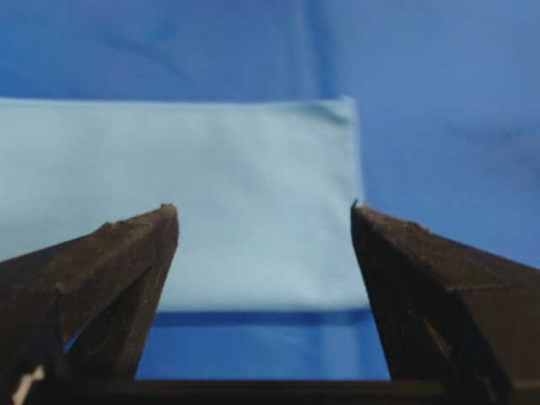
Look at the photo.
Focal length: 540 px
the surface at 123,213 distance from viewpoint (metres):
0.328
range to the surface at 134,129 (metres):
0.351
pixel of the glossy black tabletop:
Not visible.
Euclidean distance the towel located at 212,194 to the surface at 172,160 (metres):
0.035
